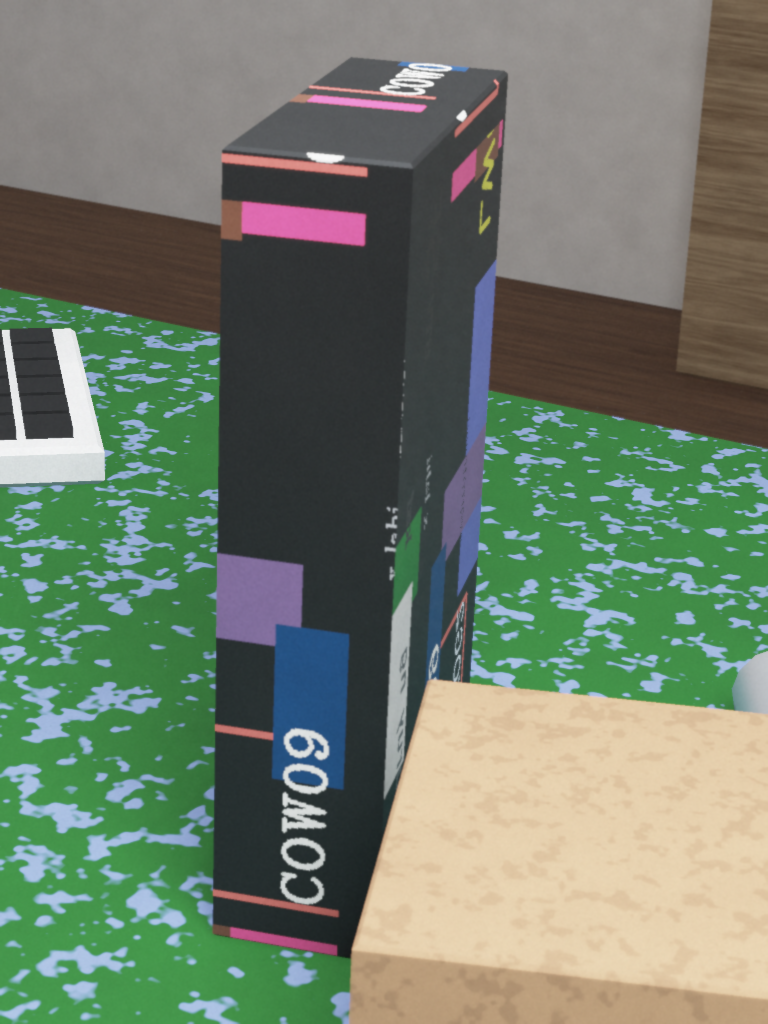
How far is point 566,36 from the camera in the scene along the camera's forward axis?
3282mm

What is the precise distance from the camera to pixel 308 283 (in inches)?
16.85

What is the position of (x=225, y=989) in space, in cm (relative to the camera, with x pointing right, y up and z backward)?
(-3.4, -10.4, -47.3)

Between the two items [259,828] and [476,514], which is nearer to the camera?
[259,828]

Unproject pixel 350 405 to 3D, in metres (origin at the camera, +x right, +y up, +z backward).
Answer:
(-0.007, 0.021, -0.435)

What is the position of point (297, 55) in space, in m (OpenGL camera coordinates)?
(-0.139, 0.733, -3.505)

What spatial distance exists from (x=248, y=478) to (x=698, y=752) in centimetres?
10.7

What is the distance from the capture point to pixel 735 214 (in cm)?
294.2

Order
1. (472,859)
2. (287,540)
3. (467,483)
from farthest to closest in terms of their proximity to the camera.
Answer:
(467,483) → (287,540) → (472,859)

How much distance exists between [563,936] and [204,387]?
501 mm

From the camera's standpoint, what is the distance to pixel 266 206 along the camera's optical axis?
42.4cm

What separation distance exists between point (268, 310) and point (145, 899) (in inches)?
5.97

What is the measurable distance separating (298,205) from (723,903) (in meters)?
0.16

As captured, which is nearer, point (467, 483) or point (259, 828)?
point (259, 828)

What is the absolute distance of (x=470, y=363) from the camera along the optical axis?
502 millimetres

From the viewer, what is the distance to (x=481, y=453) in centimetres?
53.4

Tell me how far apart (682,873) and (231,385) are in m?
0.14

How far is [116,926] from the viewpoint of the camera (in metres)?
0.49

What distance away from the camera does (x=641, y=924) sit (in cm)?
35.7

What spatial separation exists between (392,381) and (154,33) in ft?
10.82

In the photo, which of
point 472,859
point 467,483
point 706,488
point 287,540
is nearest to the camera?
point 472,859

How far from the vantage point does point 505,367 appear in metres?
3.05
